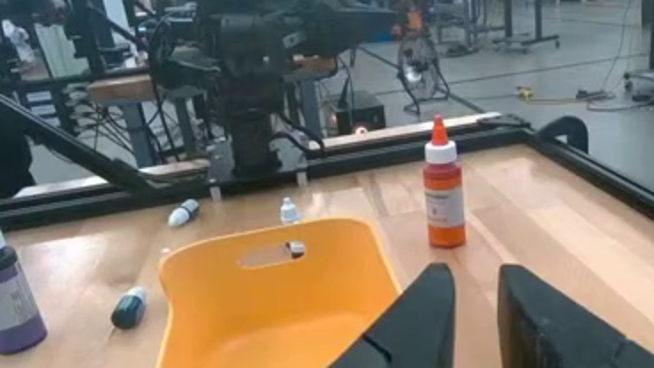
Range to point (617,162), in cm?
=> Point (617,162) sits about 309.5 centimetres away.
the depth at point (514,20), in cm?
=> That's 434.9 centimetres.
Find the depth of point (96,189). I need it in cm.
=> It's 78.6 centimetres away.
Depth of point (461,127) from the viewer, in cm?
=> Close to 83.9 centimetres.
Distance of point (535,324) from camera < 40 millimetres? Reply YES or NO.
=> NO
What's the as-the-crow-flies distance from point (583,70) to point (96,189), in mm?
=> Just about 3964 millimetres.
